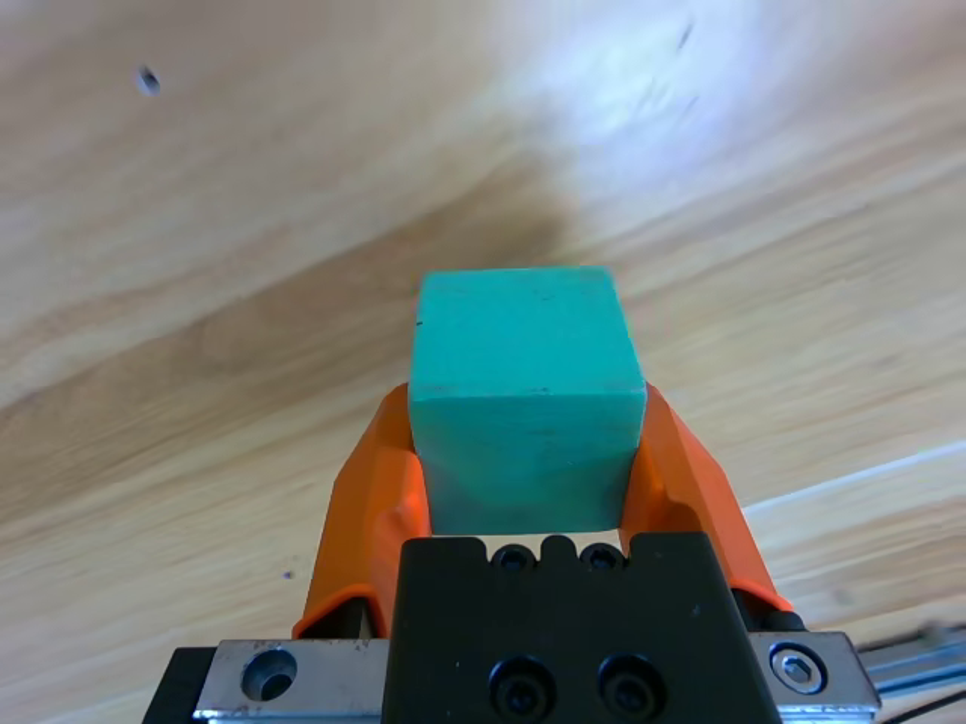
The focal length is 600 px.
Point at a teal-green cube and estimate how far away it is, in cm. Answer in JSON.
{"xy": [529, 391], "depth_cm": 10.1}
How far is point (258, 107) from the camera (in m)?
0.131
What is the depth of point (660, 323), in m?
0.164
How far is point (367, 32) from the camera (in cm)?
12.3
